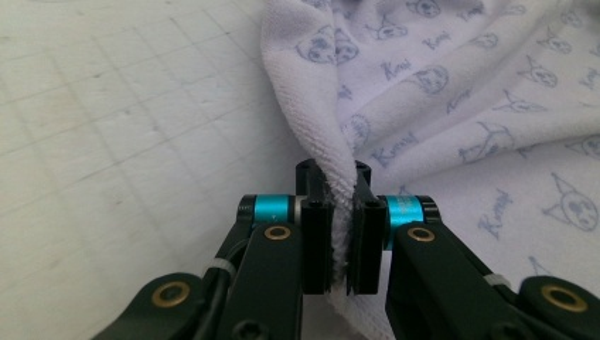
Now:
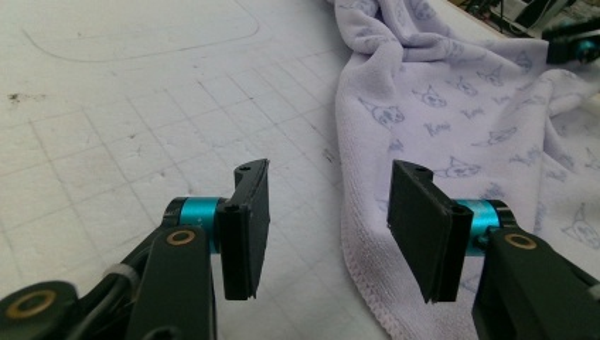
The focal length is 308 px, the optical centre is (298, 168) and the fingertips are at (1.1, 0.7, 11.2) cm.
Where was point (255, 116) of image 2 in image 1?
[230, 52]
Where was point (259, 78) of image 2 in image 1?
[238, 12]
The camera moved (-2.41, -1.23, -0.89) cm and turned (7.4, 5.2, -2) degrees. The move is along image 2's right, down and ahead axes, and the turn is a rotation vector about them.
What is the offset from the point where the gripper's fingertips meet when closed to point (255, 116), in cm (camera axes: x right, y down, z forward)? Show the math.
Same point in image 1: (230, 52)
Lens distortion: small
Corrected for the turn = (230, 52) rotated by (-7.4, -5.2, 2) degrees = (207, 91)
Parallax in x = 207 - 255 = -48 px
Pixels from centre = 207 - 298 = -91 px
Depth = (focal length · move right - pixels from centre · move ahead) / parallax = (308 · (-2.41) - (-91) · (-0.89)) / (-48) = (-742.28 - 80.99) / (-48) = -823.27 / (-48) = 17.2 cm
Right of the camera = (x - centre x) · depth / focal length = (255 - 298) · 17.2 / 308 = -2.4 cm
Down from the camera = (y - centre y) · depth / focal length = (116 - 168) · 17.2 / 308 = -2.9 cm
Offset = (right, down, depth) - fingertips = (-2.4, -2.9, 17.2) - (1.1, 0.7, 11.2) = (-3.5, -3.6, 6.0) cm
Between the fingers? no
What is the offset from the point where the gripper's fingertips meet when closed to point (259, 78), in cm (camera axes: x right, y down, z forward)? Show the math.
Same point in image 1: (238, 12)
Lens distortion: small
Corrected for the turn = (238, 12) rotated by (-7.4, -5.2, 2) degrees = (217, 54)
Parallax in x = 217 - 259 = -42 px
Pixels from centre = 217 - 298 = -81 px
Depth = (focal length · move right - pixels from centre · move ahead) / parallax = (308 · (-2.41) - (-81) · (-0.89)) / (-42) = (-742.28 - 72.09) / (-42) = -814.37 / (-42) = 19.4 cm
Right of the camera = (x - centre x) · depth / focal length = (259 - 298) · 19.4 / 308 = -2.5 cm
Down from the camera = (y - centre y) · depth / focal length = (78 - 168) · 19.4 / 308 = -5.7 cm
Offset = (right, down, depth) - fingertips = (-2.5, -5.7, 19.4) - (1.1, 0.7, 11.2) = (-3.6, -6.4, 8.2) cm
Between the fingers? no
